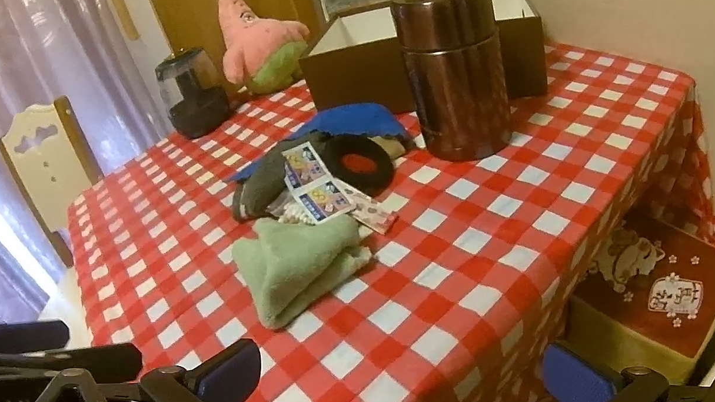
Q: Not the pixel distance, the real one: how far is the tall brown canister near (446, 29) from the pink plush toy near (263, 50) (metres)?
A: approx. 0.496 m
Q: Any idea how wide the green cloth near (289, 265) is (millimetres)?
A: approx. 116 mm
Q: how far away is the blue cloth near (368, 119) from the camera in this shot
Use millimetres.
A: approx. 530 mm
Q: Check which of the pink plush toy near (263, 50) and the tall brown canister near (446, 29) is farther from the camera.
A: the pink plush toy
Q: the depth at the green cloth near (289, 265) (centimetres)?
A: approx. 36.7 cm
